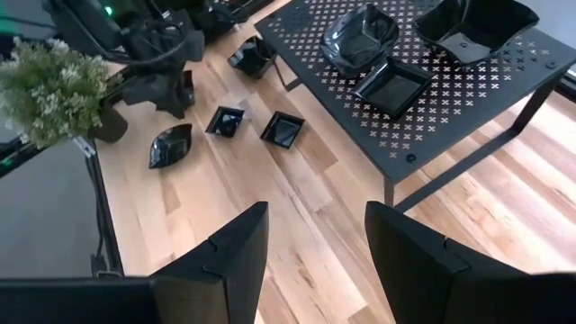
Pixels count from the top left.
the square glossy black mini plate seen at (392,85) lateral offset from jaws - right by 9.7 cm
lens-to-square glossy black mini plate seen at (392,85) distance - 31.7 cm
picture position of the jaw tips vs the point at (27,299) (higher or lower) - higher
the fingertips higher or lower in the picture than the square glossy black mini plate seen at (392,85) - lower
